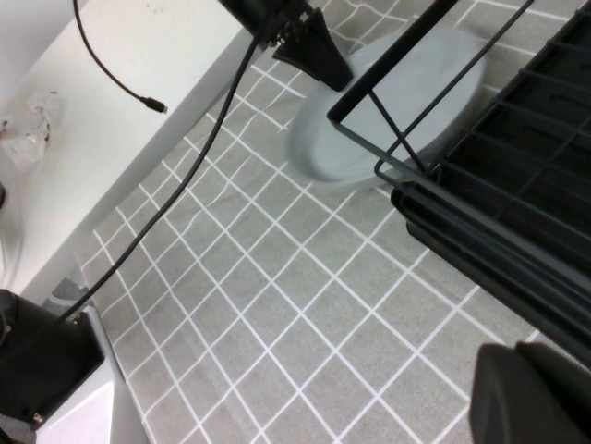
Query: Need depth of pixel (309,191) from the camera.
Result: 51.3 centimetres from the camera.
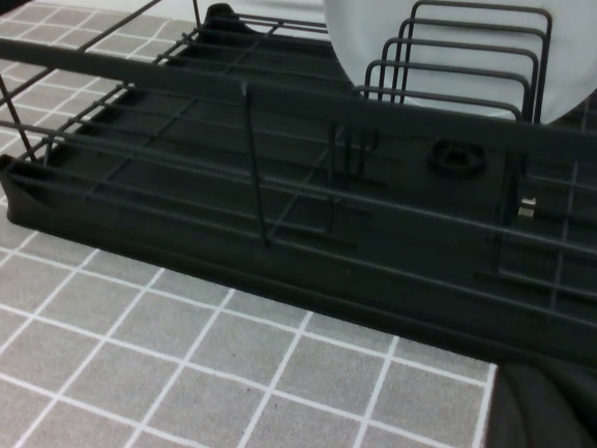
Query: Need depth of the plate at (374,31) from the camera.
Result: 33.5 centimetres from the camera.
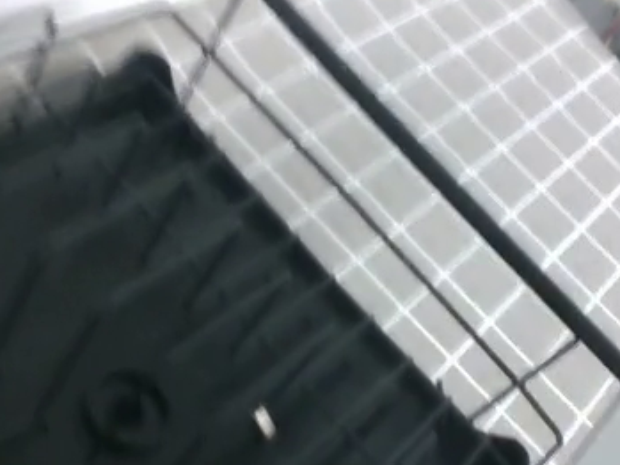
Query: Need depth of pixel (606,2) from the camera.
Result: 104.0 centimetres from the camera.
